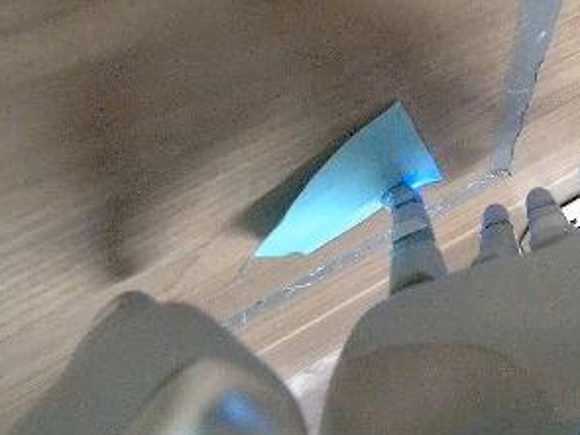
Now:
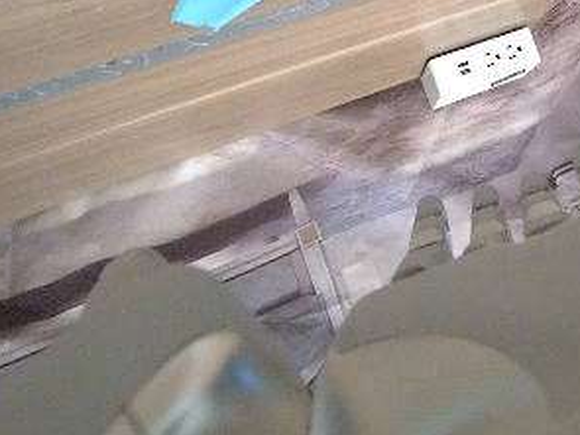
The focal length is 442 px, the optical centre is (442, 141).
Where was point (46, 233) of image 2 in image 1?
out of view
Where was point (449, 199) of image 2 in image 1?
out of view
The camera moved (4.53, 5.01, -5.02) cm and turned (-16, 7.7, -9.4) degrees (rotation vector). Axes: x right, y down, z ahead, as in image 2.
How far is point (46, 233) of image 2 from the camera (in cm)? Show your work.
Match in image 1: out of view, so can't triangulate
Estimated depth ≈ 49.9 cm
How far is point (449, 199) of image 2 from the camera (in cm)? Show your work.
Match in image 1: out of view, so can't triangulate
Estimated depth ≈ 59.3 cm
